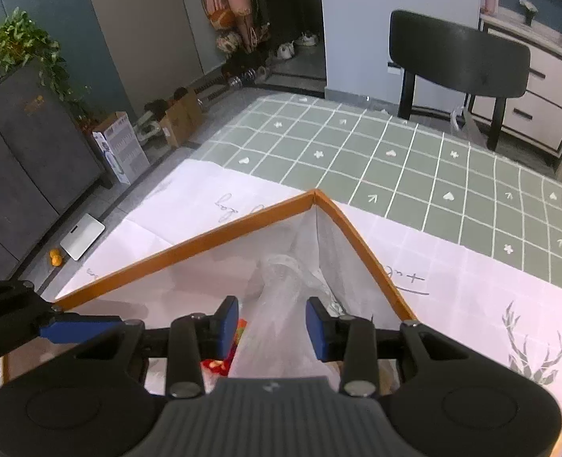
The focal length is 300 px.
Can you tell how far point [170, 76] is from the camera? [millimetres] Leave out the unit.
2007
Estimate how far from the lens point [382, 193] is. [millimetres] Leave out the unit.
353
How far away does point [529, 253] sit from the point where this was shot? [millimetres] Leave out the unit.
270
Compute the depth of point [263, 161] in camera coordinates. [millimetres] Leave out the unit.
412
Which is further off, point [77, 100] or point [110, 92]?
point [110, 92]
